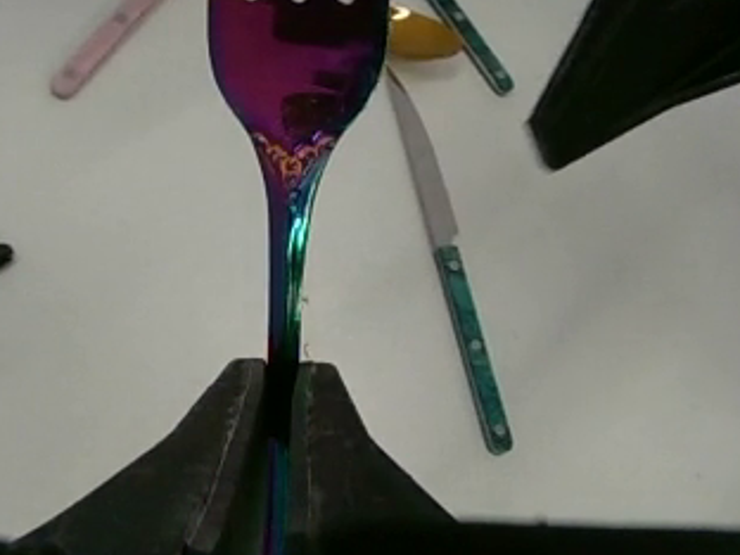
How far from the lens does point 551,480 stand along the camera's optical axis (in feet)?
1.596

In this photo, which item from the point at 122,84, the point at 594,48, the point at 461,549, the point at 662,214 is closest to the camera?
the point at 461,549

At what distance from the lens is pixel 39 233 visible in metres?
0.425

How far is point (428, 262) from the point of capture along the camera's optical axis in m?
0.510

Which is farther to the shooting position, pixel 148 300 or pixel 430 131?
pixel 430 131

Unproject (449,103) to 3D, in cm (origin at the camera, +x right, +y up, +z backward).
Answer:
(4.7, 10.5, -56.3)

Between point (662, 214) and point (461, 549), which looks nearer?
point (461, 549)

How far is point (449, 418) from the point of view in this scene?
0.476 m

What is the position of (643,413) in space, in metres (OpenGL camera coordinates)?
(0.153, -0.076, -0.529)

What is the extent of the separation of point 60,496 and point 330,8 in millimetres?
307

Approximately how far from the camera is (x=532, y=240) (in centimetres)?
54.7

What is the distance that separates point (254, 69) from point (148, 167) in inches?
13.44

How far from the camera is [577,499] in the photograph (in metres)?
0.489

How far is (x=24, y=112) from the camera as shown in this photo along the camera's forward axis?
0.446 m

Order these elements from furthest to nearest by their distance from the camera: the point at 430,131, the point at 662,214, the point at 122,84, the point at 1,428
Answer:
the point at 662,214 → the point at 430,131 → the point at 122,84 → the point at 1,428

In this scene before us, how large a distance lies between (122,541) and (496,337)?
0.442 meters

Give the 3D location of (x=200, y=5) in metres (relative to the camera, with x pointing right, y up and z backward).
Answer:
(-0.096, 0.153, -0.516)

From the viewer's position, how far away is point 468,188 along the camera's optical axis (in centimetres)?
54.2

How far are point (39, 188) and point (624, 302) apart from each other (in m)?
0.337

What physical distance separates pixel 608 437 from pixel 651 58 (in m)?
0.367

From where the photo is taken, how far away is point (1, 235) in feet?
1.368

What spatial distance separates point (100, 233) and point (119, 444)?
10.3cm

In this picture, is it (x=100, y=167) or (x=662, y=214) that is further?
(x=662, y=214)
